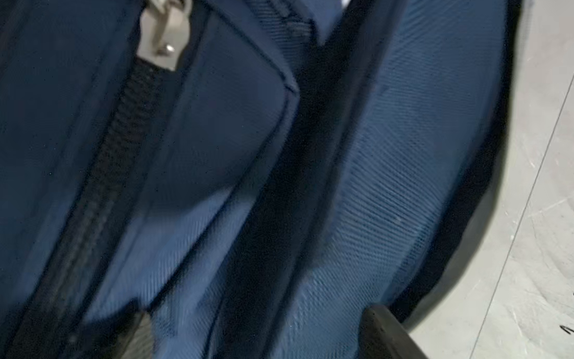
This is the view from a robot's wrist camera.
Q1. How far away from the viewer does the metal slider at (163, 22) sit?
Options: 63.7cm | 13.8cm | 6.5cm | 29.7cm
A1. 6.5cm

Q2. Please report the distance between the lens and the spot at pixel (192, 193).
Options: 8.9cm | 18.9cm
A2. 8.9cm

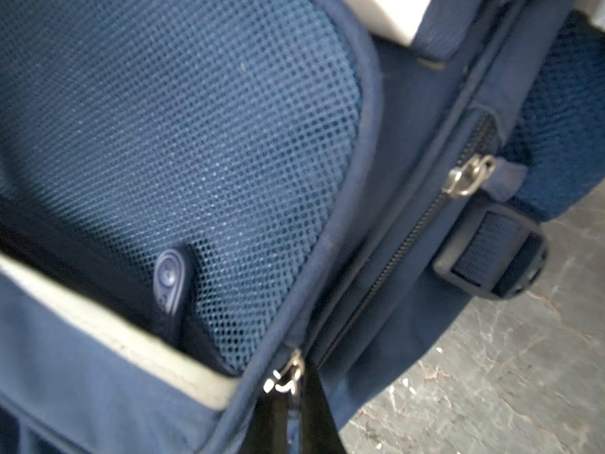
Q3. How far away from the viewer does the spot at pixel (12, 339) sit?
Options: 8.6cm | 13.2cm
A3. 8.6cm

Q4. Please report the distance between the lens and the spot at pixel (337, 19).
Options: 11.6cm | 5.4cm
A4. 5.4cm

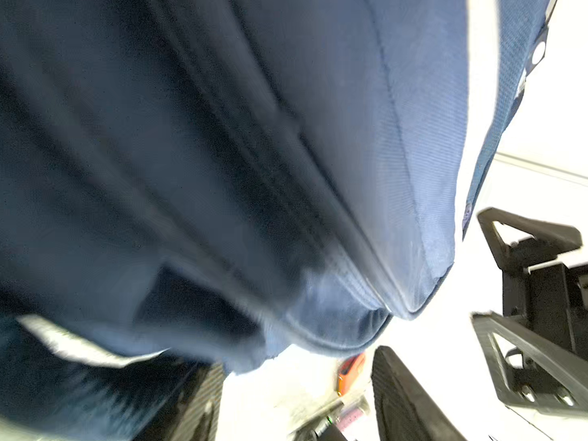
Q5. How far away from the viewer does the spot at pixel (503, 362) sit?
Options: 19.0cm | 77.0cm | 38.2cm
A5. 19.0cm

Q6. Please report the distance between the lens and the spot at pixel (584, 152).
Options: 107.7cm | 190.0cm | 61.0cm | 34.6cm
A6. 61.0cm

